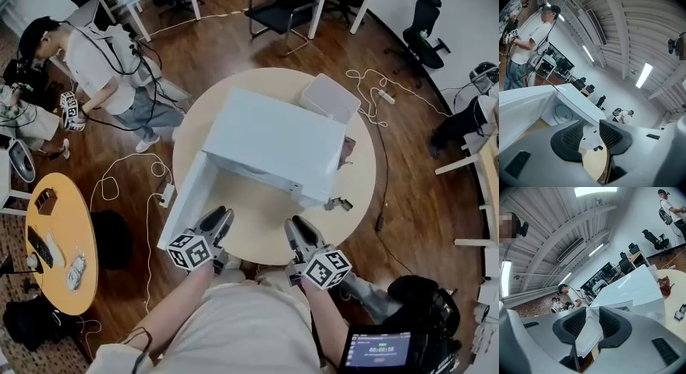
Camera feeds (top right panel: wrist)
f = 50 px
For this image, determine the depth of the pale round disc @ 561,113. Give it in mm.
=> 413 mm.
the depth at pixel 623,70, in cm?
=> 230.2 cm.
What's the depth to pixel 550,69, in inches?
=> 80.7 in.
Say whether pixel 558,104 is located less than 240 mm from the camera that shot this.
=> No.
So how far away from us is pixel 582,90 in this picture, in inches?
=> 83.8 in.
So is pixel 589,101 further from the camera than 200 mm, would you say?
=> Yes.
